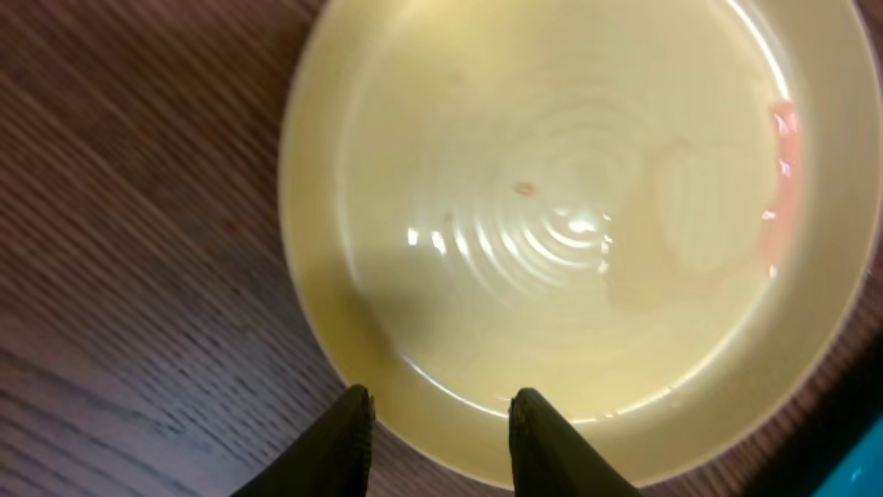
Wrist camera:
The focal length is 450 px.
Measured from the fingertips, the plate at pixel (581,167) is 9.3 centimetres away.
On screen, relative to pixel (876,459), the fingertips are higher.
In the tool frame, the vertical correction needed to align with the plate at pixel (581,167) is 3.1 centimetres up.
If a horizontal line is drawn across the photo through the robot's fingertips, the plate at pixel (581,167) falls above it.
